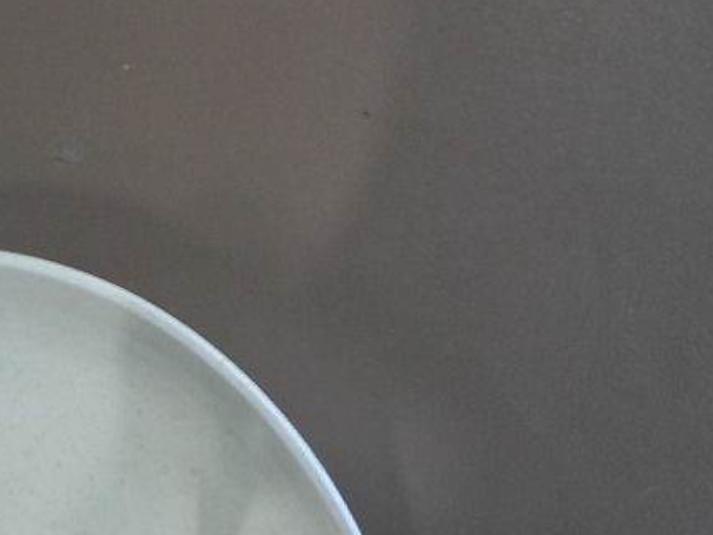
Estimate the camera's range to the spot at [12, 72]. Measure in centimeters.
It's 18.9 centimeters away.
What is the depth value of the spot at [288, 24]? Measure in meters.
It's roughly 0.180 meters from the lens.
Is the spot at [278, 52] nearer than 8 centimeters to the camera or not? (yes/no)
No.
